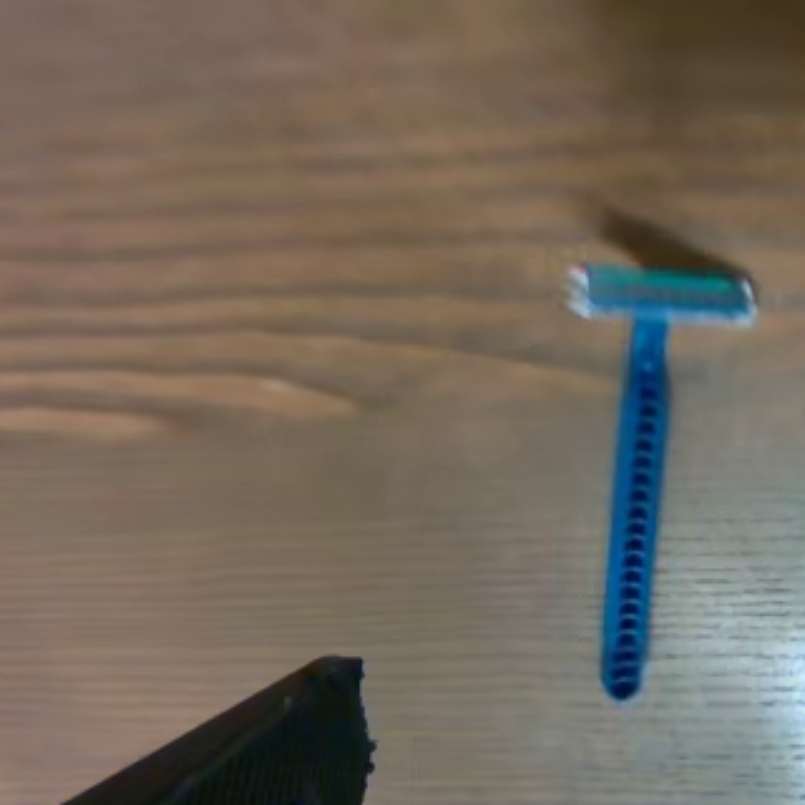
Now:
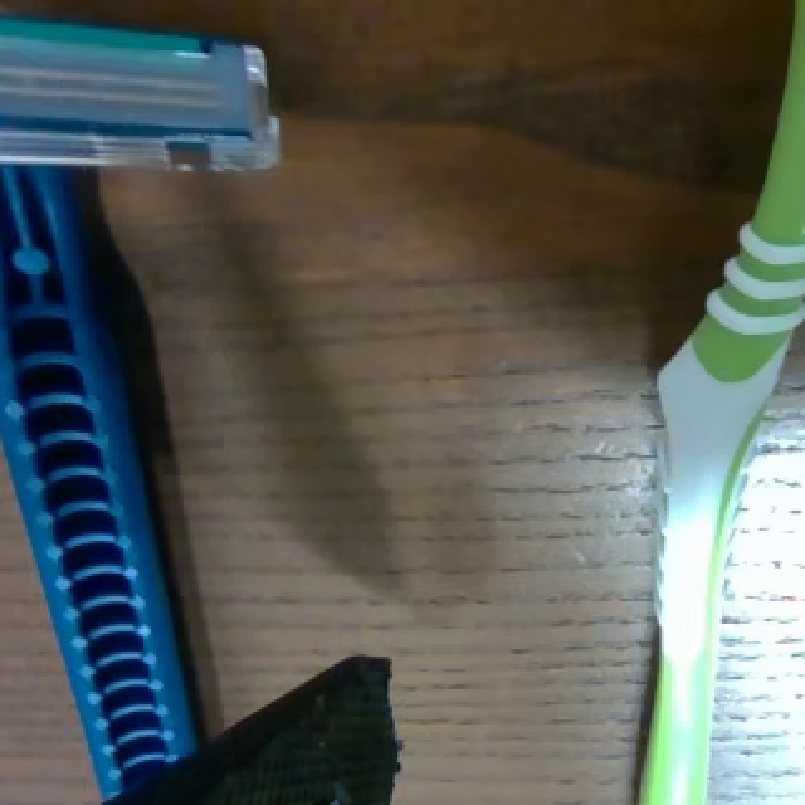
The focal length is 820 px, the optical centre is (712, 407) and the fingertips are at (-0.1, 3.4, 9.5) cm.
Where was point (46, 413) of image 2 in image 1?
[642, 425]
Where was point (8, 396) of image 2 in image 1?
[633, 416]
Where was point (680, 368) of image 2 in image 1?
out of view
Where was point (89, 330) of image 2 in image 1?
[661, 394]
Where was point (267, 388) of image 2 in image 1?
[718, 423]
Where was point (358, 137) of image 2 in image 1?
[774, 316]
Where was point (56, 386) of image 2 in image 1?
[648, 413]
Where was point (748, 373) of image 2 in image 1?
out of view
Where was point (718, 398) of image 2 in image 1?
out of view
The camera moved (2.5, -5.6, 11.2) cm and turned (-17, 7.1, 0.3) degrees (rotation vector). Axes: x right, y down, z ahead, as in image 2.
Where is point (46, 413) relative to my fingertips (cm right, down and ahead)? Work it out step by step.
Match in image 1: (642, 425)
Lens distortion: small
Without the rotation = (642, 425) rotated by (17, -7.1, -0.3) degrees = (532, 174)
Parallax in x = 532 - 46 = 486 px
Pixels from centre = 532 - 712 = -180 px
Depth = (focal length * move right - pixels from centre * move ahead) / parallax = (820 * 2.5 - (-180) * 11.2) / 486 = (2050 - (-2016)) / 486 = 4066 / 486 = 8.4 cm
Right of the camera = (x - centre x) * depth / focal length = (46 - 712) * 8.4 / 820 = -6.8 cm
Down from the camera = (y - centre y) * depth / focal length = (413 - 407) * 8.4 / 820 = 0.1 cm
From the fingertips = (right, down, depth) - fingertips = (-6.8, 0.1, 8.4) - (-0.1, 3.4, 9.5) = (-6.7, -3.3, -1.1) cm
Between the fingers? no
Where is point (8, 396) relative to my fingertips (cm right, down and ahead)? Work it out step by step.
Match in image 1: (633, 416)
Lens distortion: small
Without the rotation = (633, 416) rotated by (17, -7.1, -0.3) degrees = (522, 164)
Parallax in x = 522 - 8 = 514 px
Pixels from centre = 522 - 712 = -190 px
Depth = (focal length * move right - pixels from centre * move ahead) / parallax = (820 * 2.5 - (-190) * 11.2) / 514 = (2050 - (-2128)) / 514 = 4178 / 514 = 8.1 cm
Right of the camera = (x - centre x) * depth / focal length = (8 - 712) * 8.1 / 820 = -7.0 cm
Down from the camera = (y - centre y) * depth / focal length = (396 - 407) * 8.1 / 820 = -0.1 cm
From the fingertips = (right, down, depth) - fingertips = (-7.0, -0.1, 8.1) - (-0.1, 3.4, 9.5) = (-6.9, -3.5, -1.4) cm
Between the fingers? no
